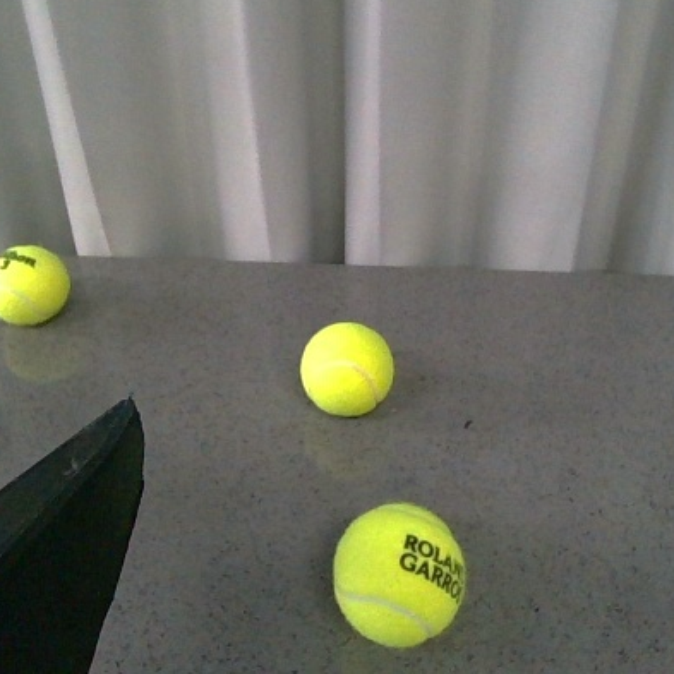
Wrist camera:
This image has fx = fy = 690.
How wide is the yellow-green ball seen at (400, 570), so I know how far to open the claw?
Approx. 2.6 in
